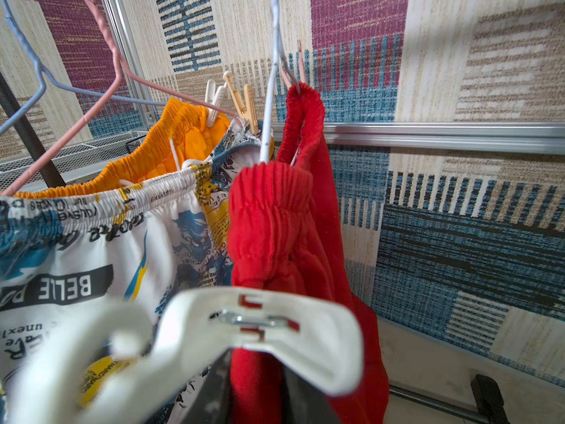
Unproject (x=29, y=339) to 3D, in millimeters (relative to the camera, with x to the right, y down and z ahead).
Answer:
(-166, 78, 140)

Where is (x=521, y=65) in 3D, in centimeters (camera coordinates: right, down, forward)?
(27.9, -16.1, 30.7)

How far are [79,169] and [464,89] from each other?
743mm

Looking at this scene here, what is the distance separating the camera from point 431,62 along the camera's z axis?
0.341 meters

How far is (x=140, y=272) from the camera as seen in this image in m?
0.186

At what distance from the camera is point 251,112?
0.312 metres

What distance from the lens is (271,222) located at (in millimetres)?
92

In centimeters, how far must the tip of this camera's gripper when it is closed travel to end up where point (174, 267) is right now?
15.0

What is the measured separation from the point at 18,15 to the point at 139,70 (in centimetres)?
23.0

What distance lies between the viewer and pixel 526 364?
0.466 meters

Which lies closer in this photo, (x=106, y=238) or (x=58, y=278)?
(x=58, y=278)

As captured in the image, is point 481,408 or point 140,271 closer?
point 140,271

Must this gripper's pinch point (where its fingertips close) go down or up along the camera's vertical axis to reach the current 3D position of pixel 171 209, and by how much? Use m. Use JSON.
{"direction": "up", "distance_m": 0.052}

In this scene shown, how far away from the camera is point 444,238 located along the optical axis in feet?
1.462

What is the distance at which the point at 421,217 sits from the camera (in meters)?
0.448

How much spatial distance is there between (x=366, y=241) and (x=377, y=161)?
0.166m

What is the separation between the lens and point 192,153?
0.305 m

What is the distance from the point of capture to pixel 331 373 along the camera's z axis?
0.074m

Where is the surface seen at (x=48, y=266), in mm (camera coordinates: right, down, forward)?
(-157, 34, 145)

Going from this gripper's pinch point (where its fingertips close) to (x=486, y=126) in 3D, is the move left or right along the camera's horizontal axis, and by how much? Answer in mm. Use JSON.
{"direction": "right", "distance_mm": 261}

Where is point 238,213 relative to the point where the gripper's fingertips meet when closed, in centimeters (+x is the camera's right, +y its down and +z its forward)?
(-1.0, -4.9, 0.0)

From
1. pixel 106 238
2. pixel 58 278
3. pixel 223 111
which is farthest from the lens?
pixel 223 111

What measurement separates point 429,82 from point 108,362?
18.48 inches

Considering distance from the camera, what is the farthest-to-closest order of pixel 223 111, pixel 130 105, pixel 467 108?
pixel 130 105 → pixel 467 108 → pixel 223 111

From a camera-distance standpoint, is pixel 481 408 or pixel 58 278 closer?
pixel 58 278

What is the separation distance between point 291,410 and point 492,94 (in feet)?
1.376

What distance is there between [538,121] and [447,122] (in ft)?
0.303
